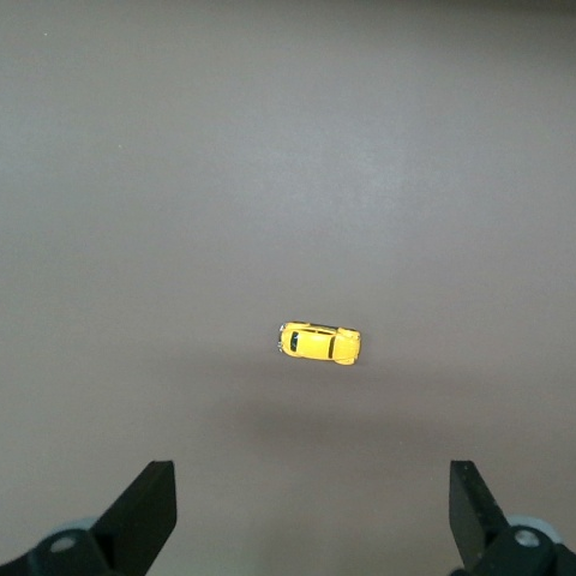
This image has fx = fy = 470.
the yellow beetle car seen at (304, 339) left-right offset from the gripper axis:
Left 4.1 cm.
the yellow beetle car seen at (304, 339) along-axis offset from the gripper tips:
44.0 cm.
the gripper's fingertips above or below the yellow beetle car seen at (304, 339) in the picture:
Below.
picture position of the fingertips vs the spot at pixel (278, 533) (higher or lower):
Higher.
